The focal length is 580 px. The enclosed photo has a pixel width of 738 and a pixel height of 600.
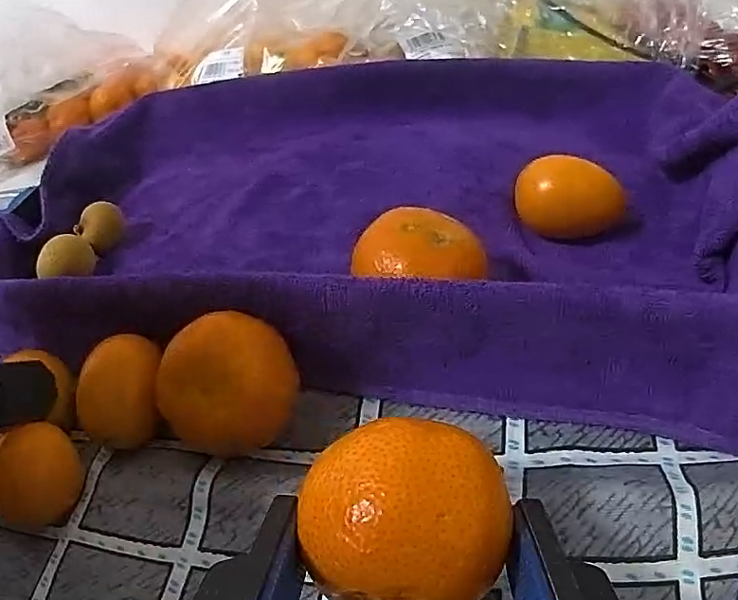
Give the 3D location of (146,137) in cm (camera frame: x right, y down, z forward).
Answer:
(-14.2, -10.6, 34.5)

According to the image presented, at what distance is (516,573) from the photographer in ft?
0.319

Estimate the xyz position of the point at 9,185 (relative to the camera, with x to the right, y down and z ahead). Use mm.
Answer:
(-283, -97, 393)

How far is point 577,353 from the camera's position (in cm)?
14.4

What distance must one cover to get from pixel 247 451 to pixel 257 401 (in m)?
0.017

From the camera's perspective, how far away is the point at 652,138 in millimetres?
249

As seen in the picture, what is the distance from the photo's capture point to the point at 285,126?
0.336 metres

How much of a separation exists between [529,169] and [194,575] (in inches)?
6.92

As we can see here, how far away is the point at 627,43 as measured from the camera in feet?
1.010

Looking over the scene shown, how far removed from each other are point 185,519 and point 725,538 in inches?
5.50

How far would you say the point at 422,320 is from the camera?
0.507ft

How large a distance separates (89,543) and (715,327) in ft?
0.594

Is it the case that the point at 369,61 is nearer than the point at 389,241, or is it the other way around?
the point at 389,241

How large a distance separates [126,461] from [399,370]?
0.295ft

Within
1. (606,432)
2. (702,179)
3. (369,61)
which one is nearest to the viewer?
(606,432)

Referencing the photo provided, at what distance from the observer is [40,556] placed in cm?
14.2

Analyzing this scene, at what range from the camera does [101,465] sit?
0.547 feet

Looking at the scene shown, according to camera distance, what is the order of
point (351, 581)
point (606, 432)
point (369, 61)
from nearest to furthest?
point (351, 581), point (606, 432), point (369, 61)

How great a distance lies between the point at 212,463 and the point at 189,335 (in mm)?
38

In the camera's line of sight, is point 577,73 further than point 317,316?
Yes

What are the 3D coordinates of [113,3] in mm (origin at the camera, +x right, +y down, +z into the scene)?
(-251, -294, 479)

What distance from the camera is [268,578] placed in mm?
86

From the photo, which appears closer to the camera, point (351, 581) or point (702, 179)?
point (351, 581)
